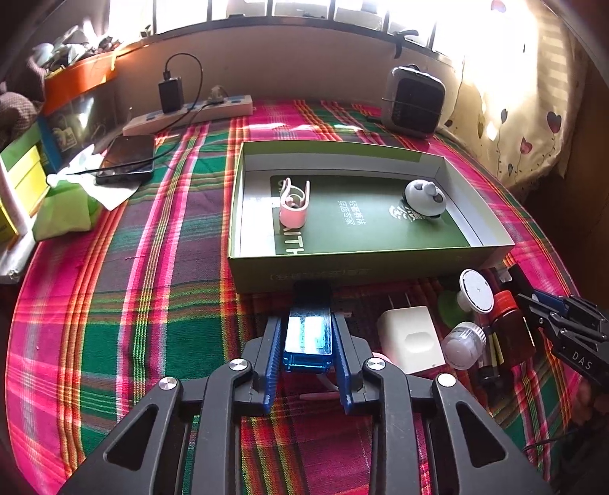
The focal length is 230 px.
depth reading for the spot at 467,276: 5 in
nearest pick (the spot at 363,283, the spot at 267,178): the spot at 363,283
additional distance the spot at 405,302 beyond the spot at 443,376: 3 in
